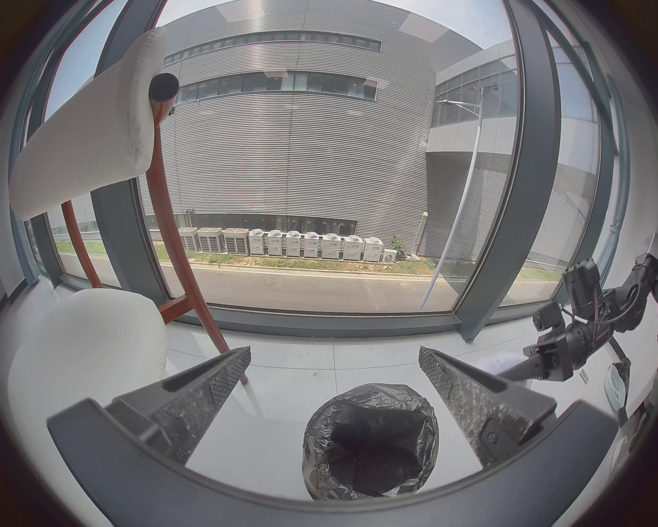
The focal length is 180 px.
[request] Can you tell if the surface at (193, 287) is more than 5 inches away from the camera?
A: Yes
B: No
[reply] A: Yes
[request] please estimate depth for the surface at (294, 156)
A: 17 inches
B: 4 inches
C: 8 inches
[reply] A: 17 inches
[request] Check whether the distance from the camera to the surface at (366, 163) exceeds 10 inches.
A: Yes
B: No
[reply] A: Yes
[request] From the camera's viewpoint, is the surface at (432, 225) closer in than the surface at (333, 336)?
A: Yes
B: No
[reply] A: Yes
